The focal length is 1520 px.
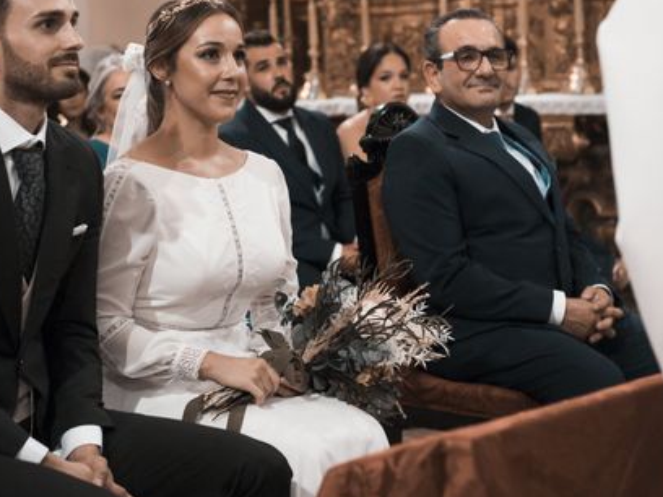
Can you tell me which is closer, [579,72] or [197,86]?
[197,86]

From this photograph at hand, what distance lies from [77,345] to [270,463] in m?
0.51

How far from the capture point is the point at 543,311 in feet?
14.5

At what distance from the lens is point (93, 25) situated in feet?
43.2

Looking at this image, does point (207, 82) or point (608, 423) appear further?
point (207, 82)

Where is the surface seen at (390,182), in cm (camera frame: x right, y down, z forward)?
(17, -19, 444)

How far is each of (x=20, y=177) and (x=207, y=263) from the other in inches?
25.2

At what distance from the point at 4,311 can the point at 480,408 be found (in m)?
1.67

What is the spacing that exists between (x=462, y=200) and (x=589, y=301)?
1.59 feet

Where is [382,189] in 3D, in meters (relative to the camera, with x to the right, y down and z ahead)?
(0.15, -0.18, 4.49)

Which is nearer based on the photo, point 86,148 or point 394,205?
point 86,148

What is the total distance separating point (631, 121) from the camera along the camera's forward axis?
1.64 metres

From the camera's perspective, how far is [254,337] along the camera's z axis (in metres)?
3.88

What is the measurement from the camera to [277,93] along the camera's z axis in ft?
22.2

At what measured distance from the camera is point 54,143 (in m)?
3.31

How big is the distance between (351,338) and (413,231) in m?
0.89

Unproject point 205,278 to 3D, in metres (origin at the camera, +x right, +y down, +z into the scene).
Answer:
(-0.31, 0.07, 3.72)

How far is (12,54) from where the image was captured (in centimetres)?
323

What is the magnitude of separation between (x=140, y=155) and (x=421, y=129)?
3.30 feet

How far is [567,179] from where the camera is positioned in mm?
9940

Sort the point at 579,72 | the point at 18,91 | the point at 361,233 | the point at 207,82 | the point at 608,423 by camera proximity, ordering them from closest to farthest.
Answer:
the point at 608,423
the point at 18,91
the point at 207,82
the point at 361,233
the point at 579,72

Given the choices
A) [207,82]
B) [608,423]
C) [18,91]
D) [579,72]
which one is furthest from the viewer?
[579,72]

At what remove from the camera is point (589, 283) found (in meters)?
4.73
